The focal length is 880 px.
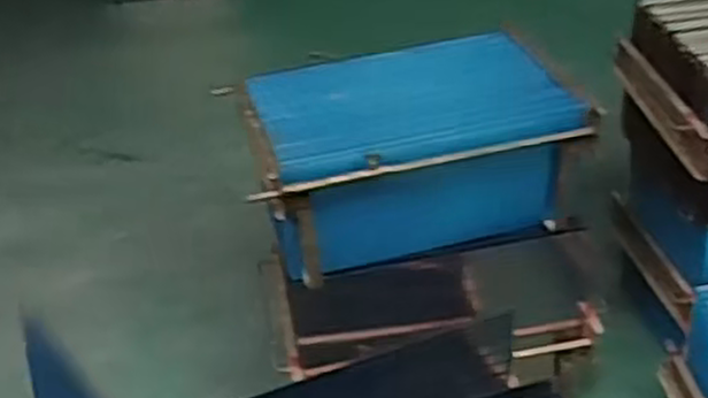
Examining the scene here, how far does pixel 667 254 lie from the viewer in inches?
64.47

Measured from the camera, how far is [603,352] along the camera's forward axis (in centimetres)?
183.9

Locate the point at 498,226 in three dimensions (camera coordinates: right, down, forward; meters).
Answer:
(0.242, 0.045, 1.468)

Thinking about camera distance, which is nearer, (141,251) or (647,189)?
(647,189)

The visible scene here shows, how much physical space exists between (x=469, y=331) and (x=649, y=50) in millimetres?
609

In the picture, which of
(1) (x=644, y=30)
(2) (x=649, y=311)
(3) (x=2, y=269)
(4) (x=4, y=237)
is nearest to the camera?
(1) (x=644, y=30)

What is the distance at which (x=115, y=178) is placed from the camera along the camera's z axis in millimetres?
2343

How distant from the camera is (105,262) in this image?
2.154 m

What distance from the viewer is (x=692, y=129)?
141.2 cm

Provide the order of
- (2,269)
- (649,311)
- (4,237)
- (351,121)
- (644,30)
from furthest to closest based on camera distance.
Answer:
(4,237) > (2,269) > (649,311) > (644,30) > (351,121)

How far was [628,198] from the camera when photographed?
1.854 meters

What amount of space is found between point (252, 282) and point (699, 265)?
3.203ft

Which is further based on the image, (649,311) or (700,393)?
(649,311)

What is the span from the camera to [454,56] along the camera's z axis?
148.2 cm

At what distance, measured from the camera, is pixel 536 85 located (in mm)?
1414

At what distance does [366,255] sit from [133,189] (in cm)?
110.2

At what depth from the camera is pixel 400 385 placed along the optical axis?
1.492 metres

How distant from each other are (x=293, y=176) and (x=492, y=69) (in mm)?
396

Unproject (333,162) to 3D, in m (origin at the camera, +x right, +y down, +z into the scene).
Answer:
(-0.030, -0.054, 1.312)

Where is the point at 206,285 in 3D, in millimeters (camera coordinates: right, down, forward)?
(-344, 202, 2051)

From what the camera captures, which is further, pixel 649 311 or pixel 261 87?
pixel 649 311

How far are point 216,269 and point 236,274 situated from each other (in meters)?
0.049

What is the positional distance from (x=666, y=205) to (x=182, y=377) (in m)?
0.972
